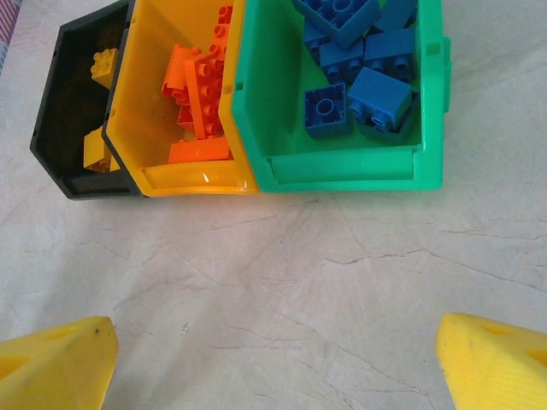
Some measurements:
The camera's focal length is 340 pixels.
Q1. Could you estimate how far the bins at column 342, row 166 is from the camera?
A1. 21.2 centimetres, roughly.

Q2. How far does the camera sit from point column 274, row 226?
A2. It's roughly 27.1 centimetres from the lens.

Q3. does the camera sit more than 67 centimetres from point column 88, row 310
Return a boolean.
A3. False

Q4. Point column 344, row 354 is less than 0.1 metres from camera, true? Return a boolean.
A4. False

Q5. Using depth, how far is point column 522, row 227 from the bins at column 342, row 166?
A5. 11.0 centimetres or so.

